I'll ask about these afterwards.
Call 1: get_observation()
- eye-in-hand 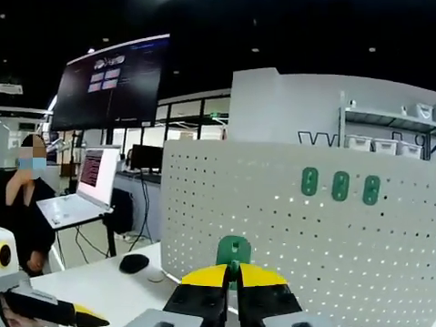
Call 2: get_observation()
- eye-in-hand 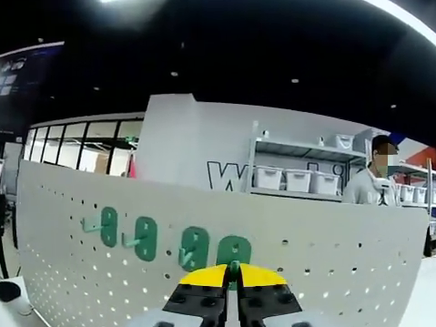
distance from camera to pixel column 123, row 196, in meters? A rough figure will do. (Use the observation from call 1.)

2.4

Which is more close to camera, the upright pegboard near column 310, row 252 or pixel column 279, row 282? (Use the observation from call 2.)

pixel column 279, row 282

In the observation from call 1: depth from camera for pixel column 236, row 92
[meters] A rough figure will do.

3.0

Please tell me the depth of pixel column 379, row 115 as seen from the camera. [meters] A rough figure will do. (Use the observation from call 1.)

1.6

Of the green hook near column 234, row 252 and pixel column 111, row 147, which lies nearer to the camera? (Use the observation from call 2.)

green hook near column 234, row 252

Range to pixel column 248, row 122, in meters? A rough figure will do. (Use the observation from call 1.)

2.9

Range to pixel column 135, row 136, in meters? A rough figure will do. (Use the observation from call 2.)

3.7

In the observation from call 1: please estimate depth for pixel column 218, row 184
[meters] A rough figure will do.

0.4

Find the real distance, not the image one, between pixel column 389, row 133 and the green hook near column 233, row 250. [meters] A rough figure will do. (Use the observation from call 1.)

2.8

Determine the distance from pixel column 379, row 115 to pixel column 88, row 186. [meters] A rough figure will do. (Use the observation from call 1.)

2.7

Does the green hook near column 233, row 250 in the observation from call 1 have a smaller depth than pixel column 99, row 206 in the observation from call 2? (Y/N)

Y

